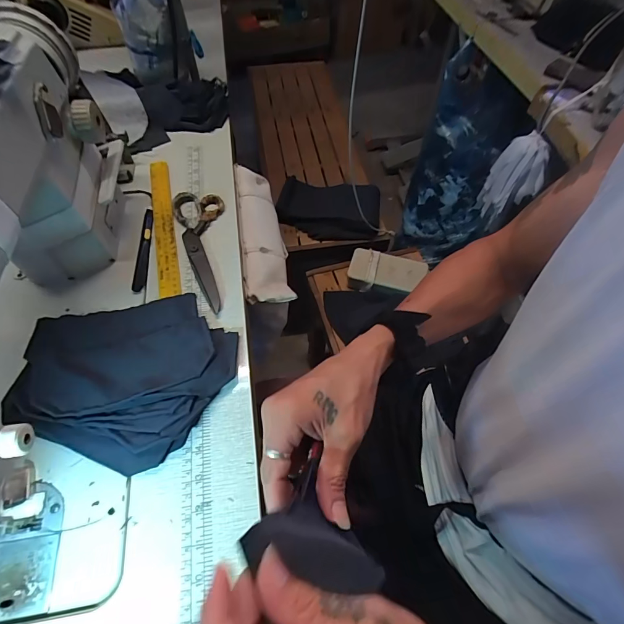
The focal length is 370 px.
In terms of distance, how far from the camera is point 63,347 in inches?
15.17

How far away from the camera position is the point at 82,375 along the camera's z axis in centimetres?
36.5

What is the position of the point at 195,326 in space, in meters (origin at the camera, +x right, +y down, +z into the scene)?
(-0.129, 0.016, 0.414)

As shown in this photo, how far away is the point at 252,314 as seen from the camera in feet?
1.749

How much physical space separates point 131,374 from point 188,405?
0.070 meters

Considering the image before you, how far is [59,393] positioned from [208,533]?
188 mm

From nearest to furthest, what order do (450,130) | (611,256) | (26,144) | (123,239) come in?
1. (611,256)
2. (26,144)
3. (123,239)
4. (450,130)

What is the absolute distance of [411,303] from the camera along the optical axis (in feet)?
1.207

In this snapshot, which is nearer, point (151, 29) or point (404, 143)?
point (151, 29)

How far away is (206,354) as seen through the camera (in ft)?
1.267

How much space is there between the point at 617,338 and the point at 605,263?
50 millimetres

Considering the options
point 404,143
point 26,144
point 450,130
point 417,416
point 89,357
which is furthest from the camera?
point 404,143

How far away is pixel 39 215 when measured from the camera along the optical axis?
1.217 feet

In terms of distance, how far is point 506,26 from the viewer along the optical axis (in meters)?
0.862

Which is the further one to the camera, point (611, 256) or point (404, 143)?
point (404, 143)

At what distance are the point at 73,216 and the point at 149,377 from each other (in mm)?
189

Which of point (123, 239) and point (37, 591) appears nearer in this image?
point (37, 591)

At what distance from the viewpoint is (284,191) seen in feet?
3.092

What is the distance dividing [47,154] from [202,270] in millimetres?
184

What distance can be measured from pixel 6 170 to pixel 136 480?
0.291 m

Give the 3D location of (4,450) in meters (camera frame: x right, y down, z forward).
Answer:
(-0.190, 0.086, 0.232)

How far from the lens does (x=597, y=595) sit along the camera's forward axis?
0.300m

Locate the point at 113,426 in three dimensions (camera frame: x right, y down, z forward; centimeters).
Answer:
(-18.6, 10.7, 35.1)
